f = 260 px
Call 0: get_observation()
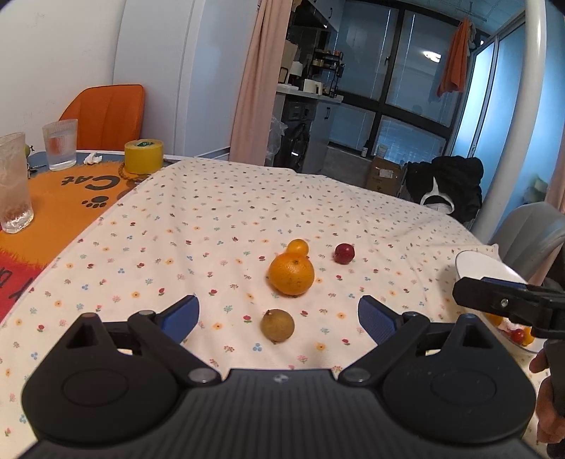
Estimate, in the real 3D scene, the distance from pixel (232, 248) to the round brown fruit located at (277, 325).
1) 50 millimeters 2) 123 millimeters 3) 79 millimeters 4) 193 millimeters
2
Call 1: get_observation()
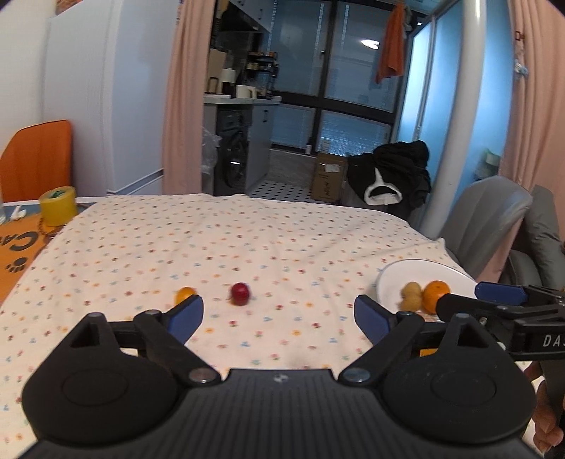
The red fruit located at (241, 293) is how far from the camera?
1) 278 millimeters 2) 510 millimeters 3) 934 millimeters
1
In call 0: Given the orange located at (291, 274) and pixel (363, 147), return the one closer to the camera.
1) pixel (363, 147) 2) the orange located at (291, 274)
2
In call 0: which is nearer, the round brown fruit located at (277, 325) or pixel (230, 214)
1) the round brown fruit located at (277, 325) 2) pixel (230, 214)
1
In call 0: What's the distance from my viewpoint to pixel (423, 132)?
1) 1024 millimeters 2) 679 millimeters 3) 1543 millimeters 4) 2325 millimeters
4
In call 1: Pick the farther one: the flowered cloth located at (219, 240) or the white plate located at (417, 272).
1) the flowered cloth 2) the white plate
1
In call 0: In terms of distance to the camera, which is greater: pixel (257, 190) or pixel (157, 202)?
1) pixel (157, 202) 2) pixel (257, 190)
2
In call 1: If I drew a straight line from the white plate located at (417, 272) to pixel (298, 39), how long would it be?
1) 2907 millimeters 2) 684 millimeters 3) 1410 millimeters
1
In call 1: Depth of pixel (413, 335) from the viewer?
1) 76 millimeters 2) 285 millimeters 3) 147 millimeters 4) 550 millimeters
1
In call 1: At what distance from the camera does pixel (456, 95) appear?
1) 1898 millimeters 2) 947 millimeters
2
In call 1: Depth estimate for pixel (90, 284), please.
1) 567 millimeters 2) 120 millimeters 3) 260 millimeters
3
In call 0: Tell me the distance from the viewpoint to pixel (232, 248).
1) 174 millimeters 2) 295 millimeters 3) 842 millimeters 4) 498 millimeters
2
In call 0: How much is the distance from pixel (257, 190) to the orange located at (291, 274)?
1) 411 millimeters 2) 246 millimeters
2
